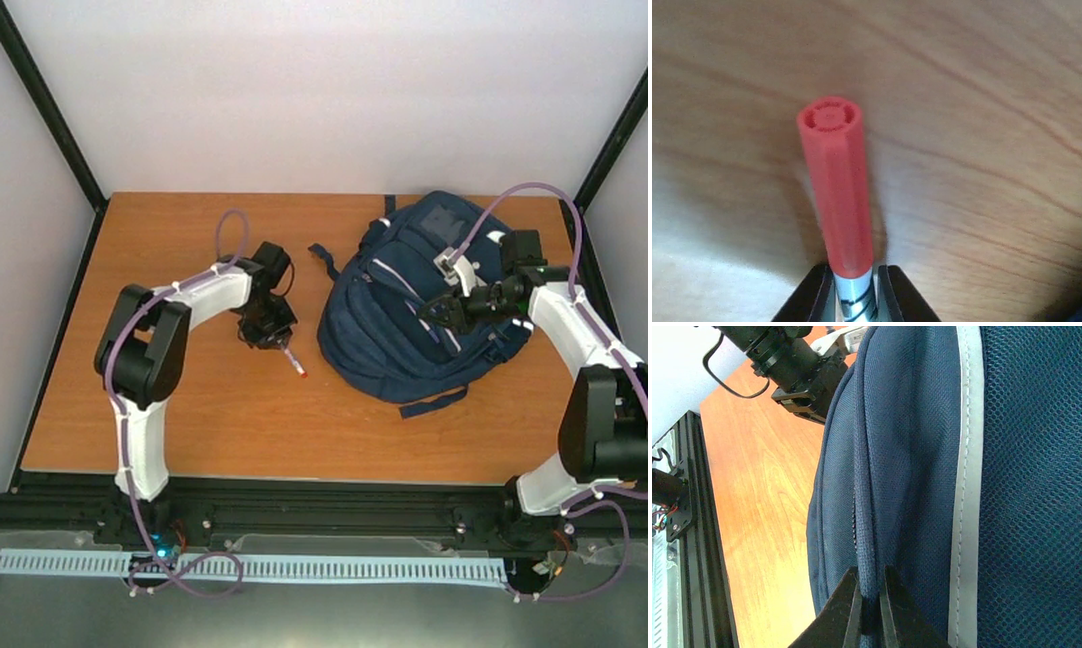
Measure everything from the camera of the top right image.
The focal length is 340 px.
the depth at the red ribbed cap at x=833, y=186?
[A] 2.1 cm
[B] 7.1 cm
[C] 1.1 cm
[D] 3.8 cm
B
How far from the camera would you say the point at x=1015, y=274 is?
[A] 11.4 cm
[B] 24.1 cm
A
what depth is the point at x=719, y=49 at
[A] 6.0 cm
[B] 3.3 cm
A
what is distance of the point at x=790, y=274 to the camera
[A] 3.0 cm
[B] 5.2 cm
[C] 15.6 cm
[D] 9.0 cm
D
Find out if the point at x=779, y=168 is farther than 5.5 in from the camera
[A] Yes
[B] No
B
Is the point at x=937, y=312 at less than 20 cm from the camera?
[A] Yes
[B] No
A
